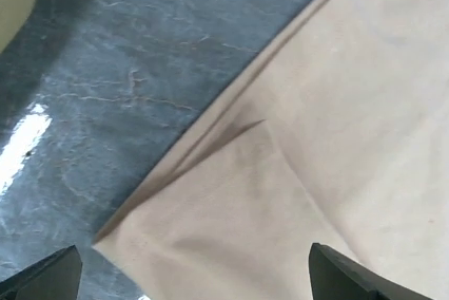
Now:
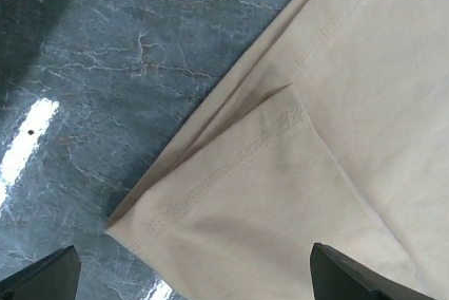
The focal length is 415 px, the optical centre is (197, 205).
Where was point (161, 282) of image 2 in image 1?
[143, 295]
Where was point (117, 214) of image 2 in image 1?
[104, 231]
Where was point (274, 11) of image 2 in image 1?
[253, 53]
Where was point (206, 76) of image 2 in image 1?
[189, 109]
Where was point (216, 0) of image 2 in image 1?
[201, 42]
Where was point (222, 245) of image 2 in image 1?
[200, 263]
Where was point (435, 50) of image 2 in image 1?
[397, 92]
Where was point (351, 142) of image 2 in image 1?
[320, 172]
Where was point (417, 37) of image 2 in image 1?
[381, 81]
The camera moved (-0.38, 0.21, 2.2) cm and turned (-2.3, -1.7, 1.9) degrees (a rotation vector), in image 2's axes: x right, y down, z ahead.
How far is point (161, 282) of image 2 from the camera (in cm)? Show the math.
Match in image 1: (143, 295)
Lens distortion: small
Corrected for the turn = (143, 295) rotated by (2.3, 1.7, -1.9) degrees = (159, 279)
Disparity in y = 279 - 282 = -3 px, too small to triangulate
Depth ≈ 24.3 cm
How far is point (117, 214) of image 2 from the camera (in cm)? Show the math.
Match in image 1: (104, 231)
Lens distortion: small
Corrected for the turn = (104, 231) rotated by (2.3, 1.7, -1.9) degrees = (118, 217)
Disparity in y = 217 - 214 = 3 px, too small to triangulate
Depth ≈ 22.9 cm
